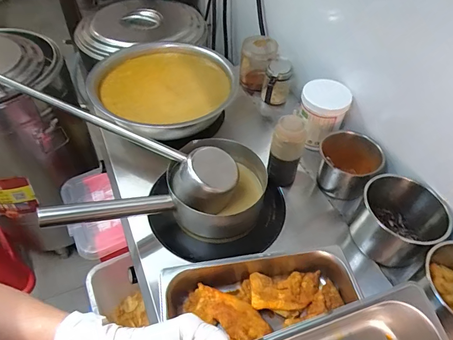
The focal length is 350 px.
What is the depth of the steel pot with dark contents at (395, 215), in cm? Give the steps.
Opposite edges: (349, 227), (452, 226)
Actual size: about 20.6 cm
Size in the image = sqrt((452 - 349)^2 + (227 - 226)^2) = 103 px
Distance from the camera = focal length * actual size / size in the image = 350 * 20.6 / 103 = 70.0 cm
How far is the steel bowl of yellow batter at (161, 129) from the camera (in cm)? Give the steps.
Opposite edges: (86, 91), (236, 91)
Actual size: about 36.7 cm
Size in the image = 236 - 86 = 150 px
Distance from the camera = focal length * actual size / size in the image = 350 * 36.7 / 150 = 85.6 cm
